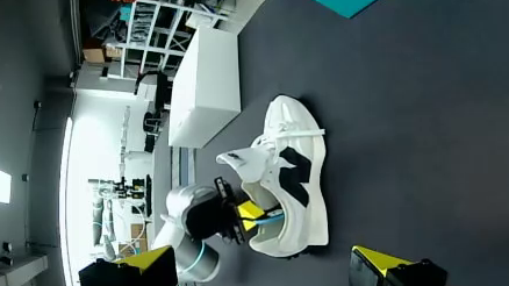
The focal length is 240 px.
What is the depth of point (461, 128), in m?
0.212
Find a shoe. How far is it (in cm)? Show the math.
Location: (278, 169)
Edge pixels: (264, 130), (309, 244)
Apparent size = sqrt((309 - 264)^2 + (244 - 130)^2) = 123 px
Actual size ≈ 21.0 cm
Distance = focal length * actual size / apparent size = 240 * 21.0 / 123 = 41.0 cm
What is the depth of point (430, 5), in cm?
22.6
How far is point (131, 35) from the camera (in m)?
3.187
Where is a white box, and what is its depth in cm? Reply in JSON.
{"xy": [206, 97], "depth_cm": 64.2}
